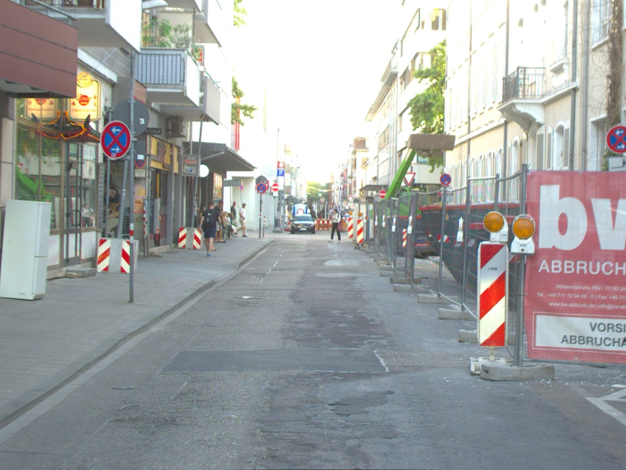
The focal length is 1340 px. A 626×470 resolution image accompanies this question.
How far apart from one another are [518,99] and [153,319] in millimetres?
25666

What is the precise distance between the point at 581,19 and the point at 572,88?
1.98 metres

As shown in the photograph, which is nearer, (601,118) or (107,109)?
(107,109)

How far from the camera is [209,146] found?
49292 millimetres

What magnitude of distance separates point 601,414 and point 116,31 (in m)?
14.4

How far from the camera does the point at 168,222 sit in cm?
3926

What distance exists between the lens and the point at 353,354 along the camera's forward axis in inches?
593

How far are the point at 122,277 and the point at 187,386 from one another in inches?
626

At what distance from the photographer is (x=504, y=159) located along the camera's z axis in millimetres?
51044

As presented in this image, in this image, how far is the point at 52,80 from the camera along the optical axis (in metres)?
18.9

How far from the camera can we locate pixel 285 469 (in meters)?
8.18

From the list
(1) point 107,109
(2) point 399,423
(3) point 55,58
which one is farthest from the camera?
(1) point 107,109

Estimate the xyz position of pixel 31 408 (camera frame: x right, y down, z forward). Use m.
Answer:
(-2.23, 1.36, 10.64)

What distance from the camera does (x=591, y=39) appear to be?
34915mm

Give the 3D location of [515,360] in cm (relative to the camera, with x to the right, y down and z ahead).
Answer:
(227, 139, 1500)

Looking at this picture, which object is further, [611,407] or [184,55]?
[184,55]

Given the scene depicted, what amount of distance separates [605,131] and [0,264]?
60.0 feet

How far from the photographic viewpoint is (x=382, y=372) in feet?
44.4

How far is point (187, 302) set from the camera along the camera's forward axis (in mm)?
22597

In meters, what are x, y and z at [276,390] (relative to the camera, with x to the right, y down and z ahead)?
(-0.33, 1.38, 12.04)

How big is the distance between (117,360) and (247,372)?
1930mm

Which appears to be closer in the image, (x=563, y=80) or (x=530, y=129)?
(x=563, y=80)

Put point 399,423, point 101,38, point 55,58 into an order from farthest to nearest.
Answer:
point 101,38
point 55,58
point 399,423
